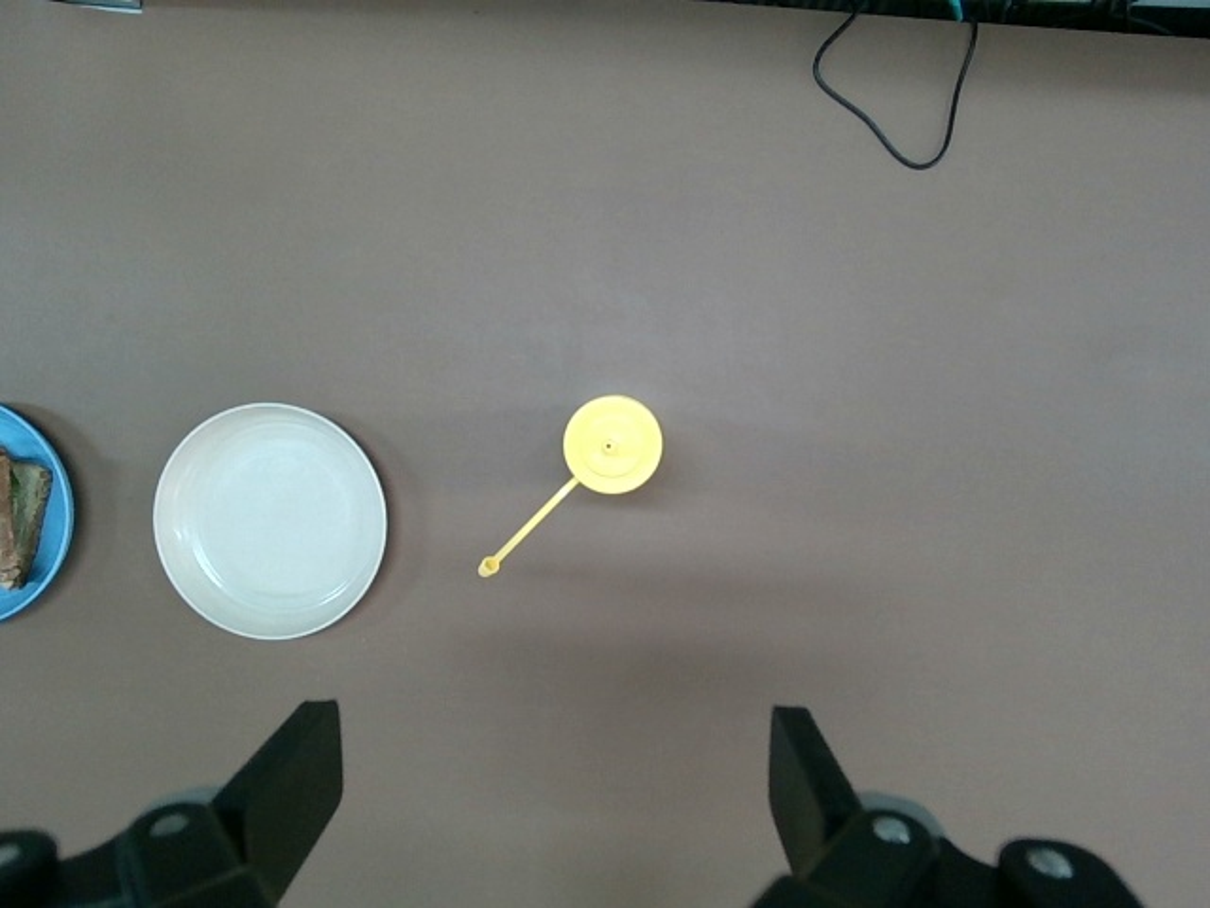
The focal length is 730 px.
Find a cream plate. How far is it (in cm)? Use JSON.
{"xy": [271, 506], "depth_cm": 62.6}
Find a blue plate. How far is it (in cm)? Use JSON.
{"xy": [23, 439], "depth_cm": 62.0}
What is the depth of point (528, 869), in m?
0.64
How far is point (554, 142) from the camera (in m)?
0.61
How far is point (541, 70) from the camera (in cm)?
61.3
